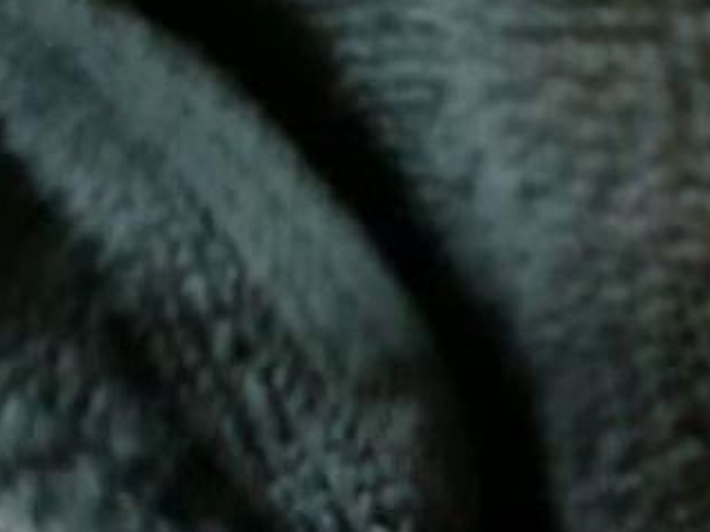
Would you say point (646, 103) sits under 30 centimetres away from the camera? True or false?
True.

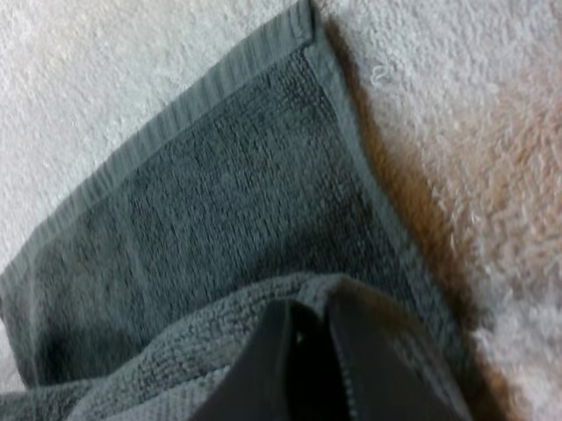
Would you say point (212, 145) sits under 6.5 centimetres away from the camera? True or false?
False.

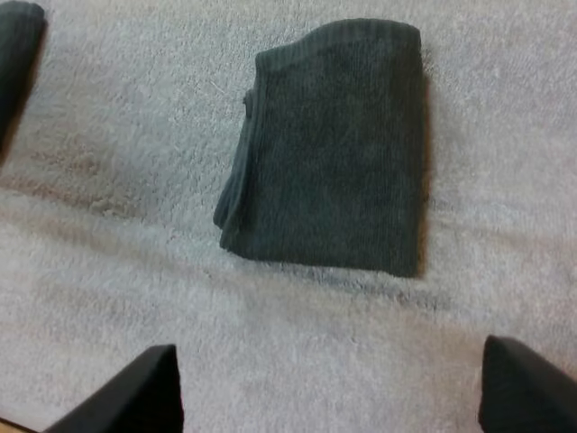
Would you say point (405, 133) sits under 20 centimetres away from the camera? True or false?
False.

